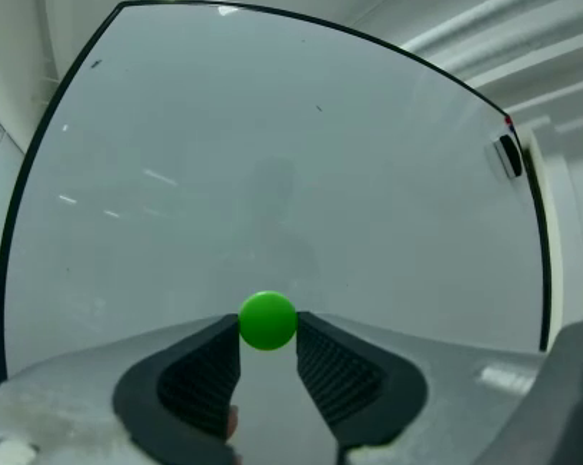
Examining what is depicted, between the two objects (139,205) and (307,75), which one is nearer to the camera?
(139,205)

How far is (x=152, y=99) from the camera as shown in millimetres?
223

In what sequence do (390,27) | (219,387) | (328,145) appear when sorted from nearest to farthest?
1. (219,387)
2. (328,145)
3. (390,27)

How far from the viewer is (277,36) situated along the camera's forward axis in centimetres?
30.0

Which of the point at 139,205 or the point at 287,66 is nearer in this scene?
the point at 139,205

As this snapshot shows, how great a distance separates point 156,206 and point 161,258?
5.9cm

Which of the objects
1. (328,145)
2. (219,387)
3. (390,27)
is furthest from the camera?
(390,27)

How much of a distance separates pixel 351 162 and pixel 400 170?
94 mm

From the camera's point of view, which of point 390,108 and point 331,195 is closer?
point 331,195

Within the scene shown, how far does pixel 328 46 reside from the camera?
0.33m

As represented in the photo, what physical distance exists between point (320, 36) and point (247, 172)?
0.35 metres

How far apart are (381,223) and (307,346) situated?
24.0cm

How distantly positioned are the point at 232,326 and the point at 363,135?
326mm

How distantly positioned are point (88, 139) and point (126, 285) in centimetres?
20.0

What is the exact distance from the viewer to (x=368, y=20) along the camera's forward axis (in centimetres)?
115.2

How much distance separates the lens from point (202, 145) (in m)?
0.24

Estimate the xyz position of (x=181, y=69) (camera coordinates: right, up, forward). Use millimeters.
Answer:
(-160, 244, 240)

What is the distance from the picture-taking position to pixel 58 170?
17.4cm

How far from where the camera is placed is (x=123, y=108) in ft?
0.69

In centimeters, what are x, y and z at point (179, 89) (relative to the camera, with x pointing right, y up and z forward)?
(-15.4, 20.1, 23.7)

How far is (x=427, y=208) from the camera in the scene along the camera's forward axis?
0.34 meters

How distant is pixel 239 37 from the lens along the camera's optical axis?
0.28 metres

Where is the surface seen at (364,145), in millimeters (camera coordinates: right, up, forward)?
(116, 132, 314)
